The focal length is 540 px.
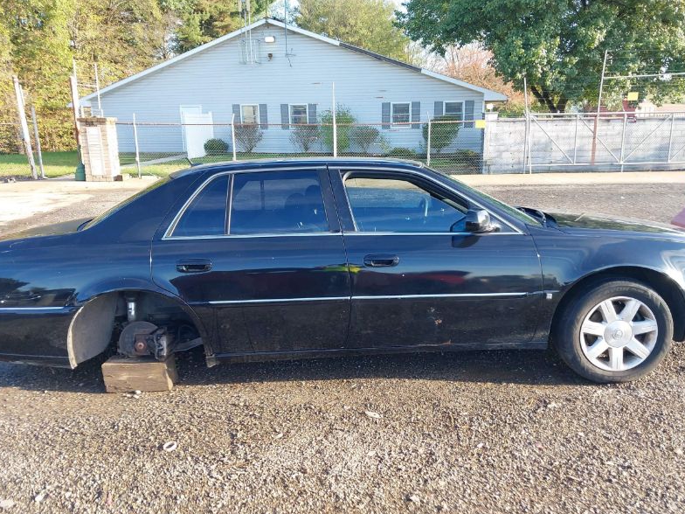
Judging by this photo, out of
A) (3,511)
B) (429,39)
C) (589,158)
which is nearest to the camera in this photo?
(3,511)

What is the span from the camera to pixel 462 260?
139 inches

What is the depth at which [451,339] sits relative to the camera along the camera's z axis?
12.0 feet

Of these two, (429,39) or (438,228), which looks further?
(429,39)

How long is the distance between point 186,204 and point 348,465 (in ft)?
6.46

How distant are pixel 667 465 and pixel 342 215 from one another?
231 centimetres

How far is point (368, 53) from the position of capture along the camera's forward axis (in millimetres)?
23853

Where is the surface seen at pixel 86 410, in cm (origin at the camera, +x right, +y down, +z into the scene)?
(-164, 98, 350)

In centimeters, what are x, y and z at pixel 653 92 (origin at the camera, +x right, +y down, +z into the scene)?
(1269, -670, 2207)

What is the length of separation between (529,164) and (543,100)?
7707mm

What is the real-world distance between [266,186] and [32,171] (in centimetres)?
1728

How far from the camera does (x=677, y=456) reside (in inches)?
112

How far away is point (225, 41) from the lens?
2485cm

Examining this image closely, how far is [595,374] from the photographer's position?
11.9ft

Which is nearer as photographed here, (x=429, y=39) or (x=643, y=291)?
(x=643, y=291)

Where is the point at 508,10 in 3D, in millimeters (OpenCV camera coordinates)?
(6309, -9363, 20723)

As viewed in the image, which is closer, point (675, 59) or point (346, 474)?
point (346, 474)

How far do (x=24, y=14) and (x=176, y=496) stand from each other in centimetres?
3220

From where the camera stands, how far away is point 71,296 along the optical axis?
3446mm

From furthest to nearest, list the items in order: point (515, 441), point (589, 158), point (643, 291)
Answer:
point (589, 158)
point (643, 291)
point (515, 441)

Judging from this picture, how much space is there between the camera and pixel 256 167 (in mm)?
3804

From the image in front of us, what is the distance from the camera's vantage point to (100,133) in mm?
16528

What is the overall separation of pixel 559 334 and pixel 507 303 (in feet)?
1.46
